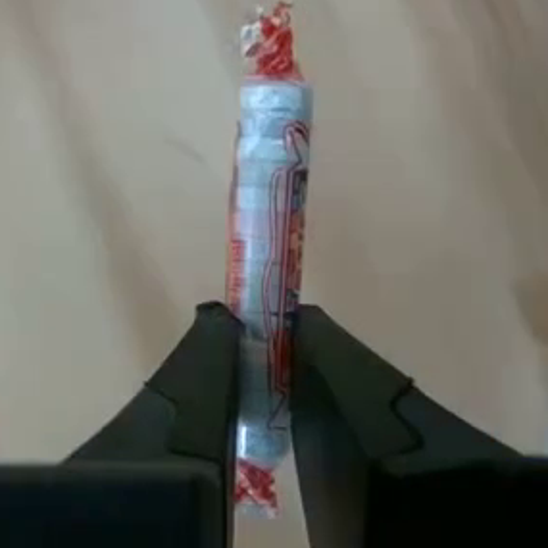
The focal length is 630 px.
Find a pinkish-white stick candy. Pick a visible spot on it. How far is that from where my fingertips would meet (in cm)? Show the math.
Where the fingertips would meet: at (257, 334), depth ≈ 11.0 cm
Pinkish-white stick candy: at (266, 179), depth ≈ 9.5 cm
Forward = object depth - fingertip depth = 9.5 - 11.0 = -1.5 cm
Right of the fingertips ≈ 0.0 cm
Down from the fingertips ≈ -2.6 cm
Distance = √(forward² + right² + down²) = √((-1.5)² + 0.0² + (-2.6)²) = 3.0 cm
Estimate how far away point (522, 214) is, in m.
0.144
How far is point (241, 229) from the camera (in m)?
0.097
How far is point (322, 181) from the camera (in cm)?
14.9
